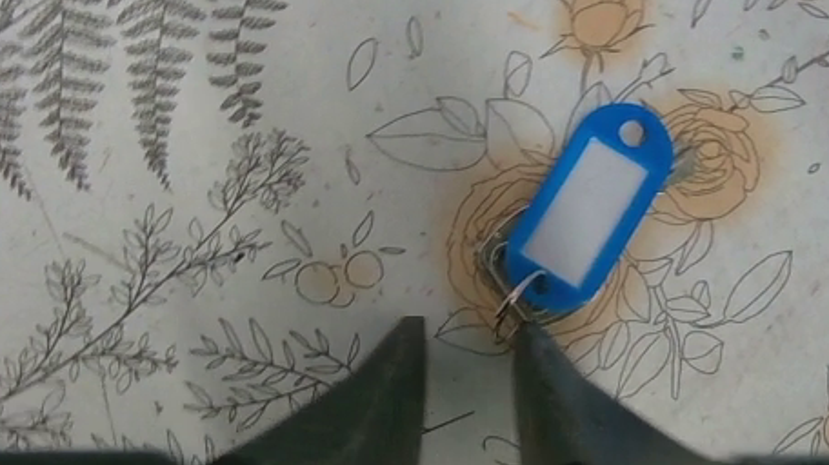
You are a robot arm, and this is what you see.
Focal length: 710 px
The approach-axis offset between the TCP and the blue-tagged key at pixel (569, 238) is 0.018 meters.
The side offset from the fingertips to the blue-tagged key at pixel (569, 238) works out to 0.021 meters to the right.
